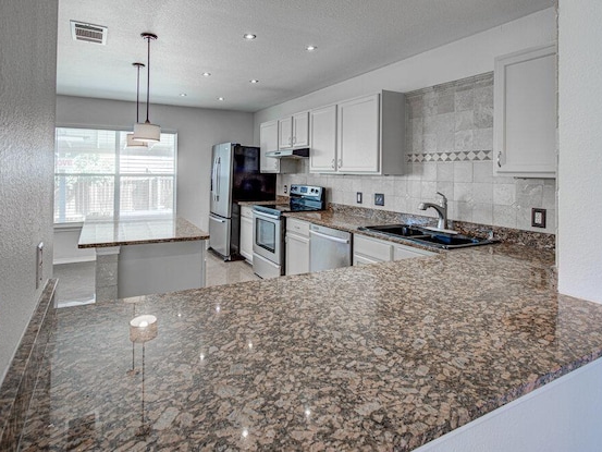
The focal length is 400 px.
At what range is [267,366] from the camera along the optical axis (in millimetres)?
791

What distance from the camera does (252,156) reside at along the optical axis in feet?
19.3

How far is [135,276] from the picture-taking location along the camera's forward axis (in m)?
2.86

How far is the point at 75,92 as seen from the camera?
5.41 m

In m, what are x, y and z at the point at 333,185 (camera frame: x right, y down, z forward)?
(0.40, -0.48, 4.73)

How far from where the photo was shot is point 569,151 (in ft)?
3.94

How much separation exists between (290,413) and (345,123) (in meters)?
3.53

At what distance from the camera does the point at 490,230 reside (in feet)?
9.21

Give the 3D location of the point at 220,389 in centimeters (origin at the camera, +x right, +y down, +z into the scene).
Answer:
(-14, 29, 71)

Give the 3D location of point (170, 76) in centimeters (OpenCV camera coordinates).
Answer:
(-143, -164, 443)

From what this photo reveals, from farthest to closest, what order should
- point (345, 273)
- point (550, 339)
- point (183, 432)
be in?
point (345, 273), point (550, 339), point (183, 432)

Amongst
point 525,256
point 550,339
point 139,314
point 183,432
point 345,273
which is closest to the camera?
point 183,432

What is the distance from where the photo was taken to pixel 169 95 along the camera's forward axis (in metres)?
5.47

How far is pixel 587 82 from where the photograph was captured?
1145mm

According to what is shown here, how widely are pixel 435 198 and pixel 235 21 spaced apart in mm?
2065

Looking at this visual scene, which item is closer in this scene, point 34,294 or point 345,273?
point 34,294

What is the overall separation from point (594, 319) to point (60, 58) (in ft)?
15.0

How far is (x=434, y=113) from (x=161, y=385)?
10.3 ft

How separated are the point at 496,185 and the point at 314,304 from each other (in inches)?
84.2

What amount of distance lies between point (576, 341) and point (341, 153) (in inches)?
128

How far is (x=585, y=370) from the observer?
3.23ft

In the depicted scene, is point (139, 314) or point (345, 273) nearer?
point (139, 314)

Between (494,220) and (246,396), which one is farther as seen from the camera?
(494,220)
